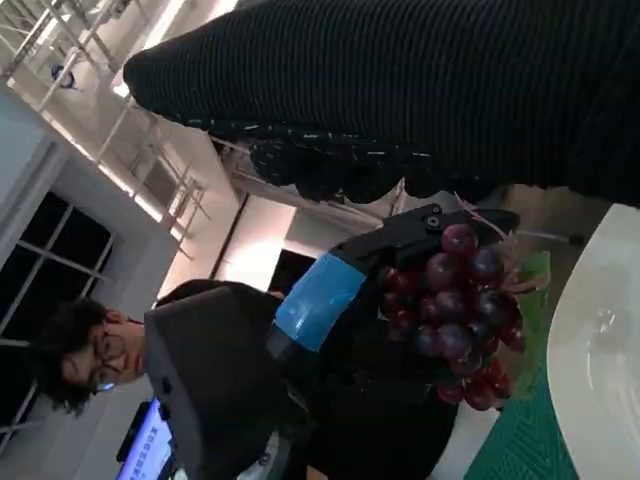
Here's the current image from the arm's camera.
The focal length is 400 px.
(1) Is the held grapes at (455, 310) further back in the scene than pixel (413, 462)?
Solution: No
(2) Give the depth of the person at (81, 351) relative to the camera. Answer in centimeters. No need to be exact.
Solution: 79 cm
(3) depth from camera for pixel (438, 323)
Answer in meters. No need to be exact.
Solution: 0.17 m
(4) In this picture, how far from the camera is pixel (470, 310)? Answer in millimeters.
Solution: 169 mm
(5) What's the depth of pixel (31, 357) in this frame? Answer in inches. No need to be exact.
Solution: 30 in
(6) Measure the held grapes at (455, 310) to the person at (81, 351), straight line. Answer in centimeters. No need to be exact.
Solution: 83 cm
